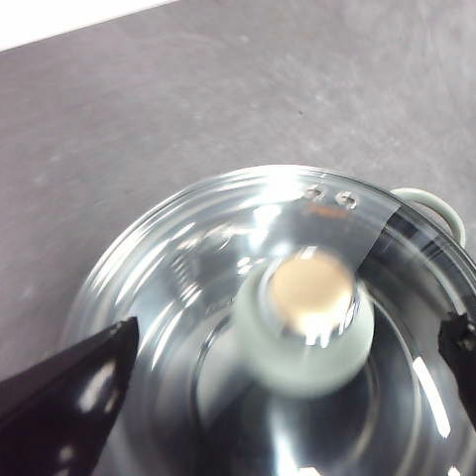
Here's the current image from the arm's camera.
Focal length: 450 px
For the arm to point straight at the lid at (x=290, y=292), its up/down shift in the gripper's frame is 2.4 centimetres down.
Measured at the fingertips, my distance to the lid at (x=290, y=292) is 7.4 centimetres.
